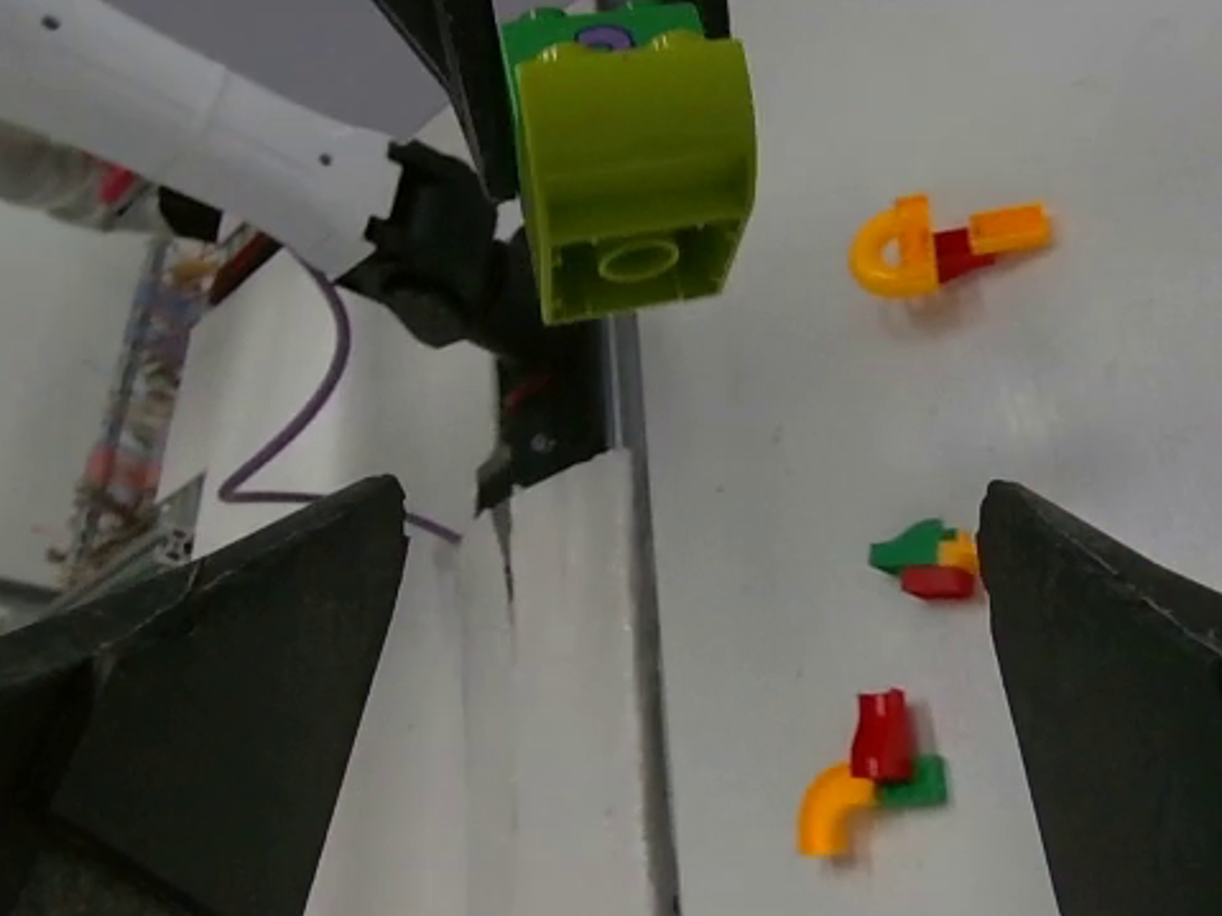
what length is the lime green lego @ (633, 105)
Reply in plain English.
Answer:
I'd say 4.8 cm.
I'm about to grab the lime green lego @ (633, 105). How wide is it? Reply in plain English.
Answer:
Close to 3.2 cm.
